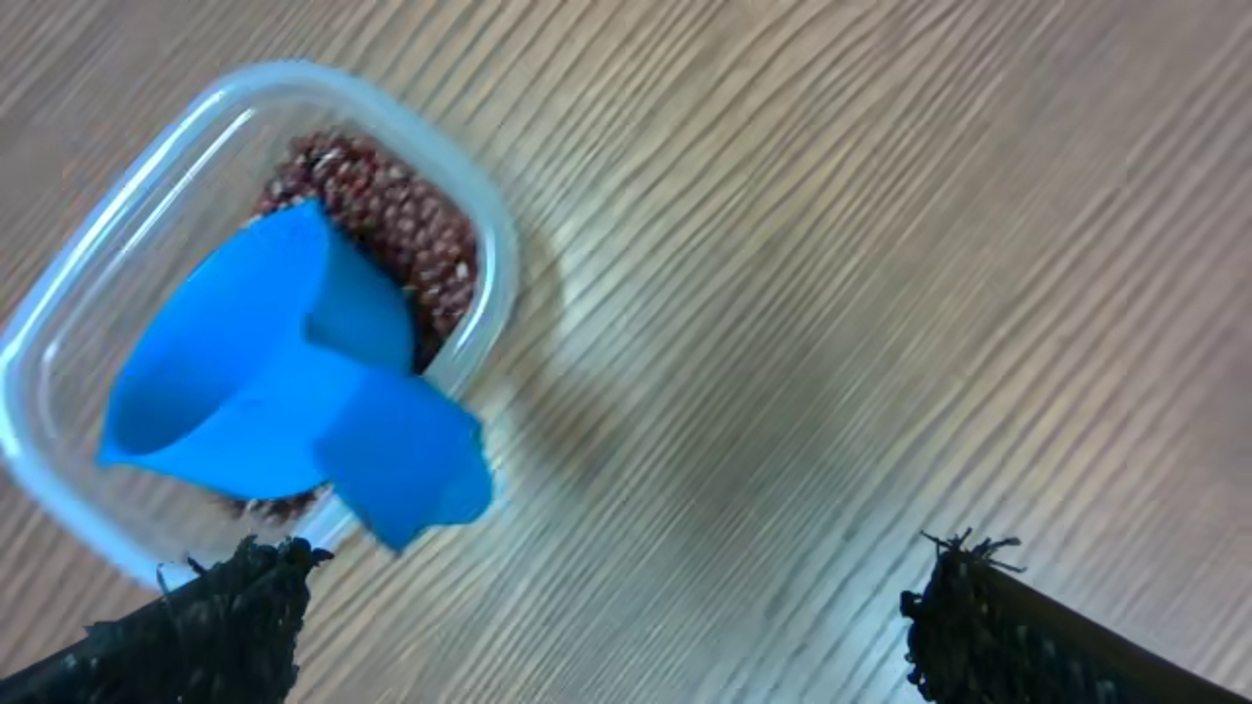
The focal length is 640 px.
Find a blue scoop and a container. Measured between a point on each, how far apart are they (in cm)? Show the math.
Blue scoop: pixel (270, 401), depth ≈ 15.1 cm
Container: pixel (145, 517), depth ≈ 19.9 cm
Gap across the image ≈ 7.8 cm
Depth gap = 19.9 - 15.1 = 4.8 cm
Distance = sqrt(gap across the image^2 + depth gap^2) = sqrt(7.8^2 + 4.8^2) = 9.2 cm
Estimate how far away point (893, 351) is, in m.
0.264
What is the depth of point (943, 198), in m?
0.265
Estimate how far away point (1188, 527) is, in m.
0.263
